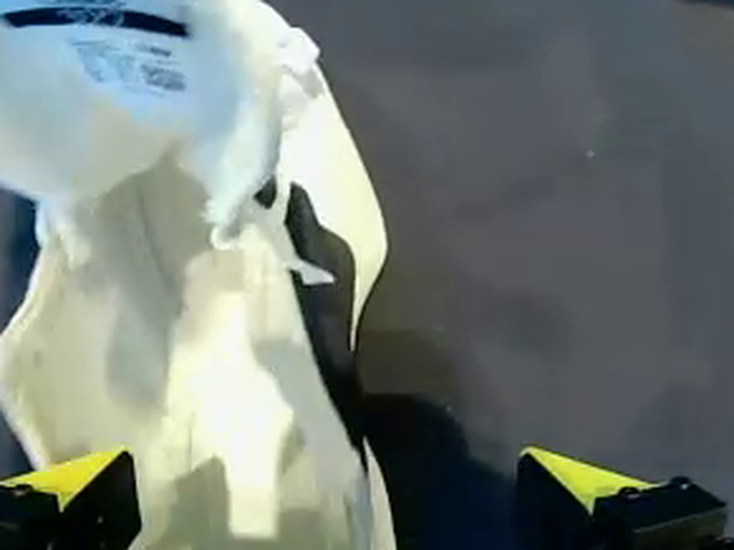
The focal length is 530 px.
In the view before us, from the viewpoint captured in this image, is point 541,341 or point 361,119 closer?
point 541,341

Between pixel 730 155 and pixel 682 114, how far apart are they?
0.034 metres

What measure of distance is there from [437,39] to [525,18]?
5.2 centimetres

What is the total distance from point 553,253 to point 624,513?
161 mm

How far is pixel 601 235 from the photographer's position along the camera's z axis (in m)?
0.219

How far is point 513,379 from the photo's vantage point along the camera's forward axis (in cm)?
20.5

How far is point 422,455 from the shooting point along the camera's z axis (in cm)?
19.8

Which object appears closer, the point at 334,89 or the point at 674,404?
the point at 674,404

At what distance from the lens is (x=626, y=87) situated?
238 millimetres

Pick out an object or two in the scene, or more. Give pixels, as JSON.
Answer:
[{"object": "shoe", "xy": [220, 480]}]

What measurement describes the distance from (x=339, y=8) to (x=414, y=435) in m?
0.210

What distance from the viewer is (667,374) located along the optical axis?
203 millimetres

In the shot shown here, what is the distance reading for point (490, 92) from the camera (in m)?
0.237

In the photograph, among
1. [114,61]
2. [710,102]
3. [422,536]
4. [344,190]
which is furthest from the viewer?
[710,102]

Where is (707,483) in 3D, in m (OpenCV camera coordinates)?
(0.154, 0.093, 0.190)

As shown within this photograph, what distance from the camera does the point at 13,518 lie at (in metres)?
0.062

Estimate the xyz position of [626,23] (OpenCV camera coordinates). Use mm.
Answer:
(149, -139, 249)

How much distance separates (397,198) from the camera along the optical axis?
0.224 metres
